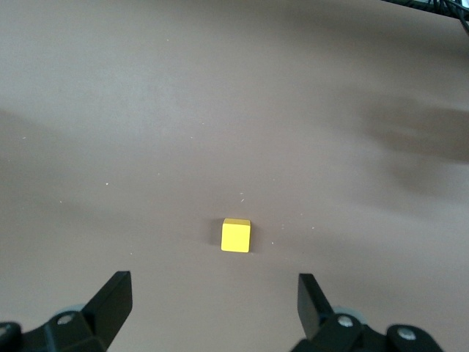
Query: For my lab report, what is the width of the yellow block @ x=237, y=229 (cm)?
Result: 4.9 cm
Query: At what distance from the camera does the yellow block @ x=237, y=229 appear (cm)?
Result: 50.9 cm
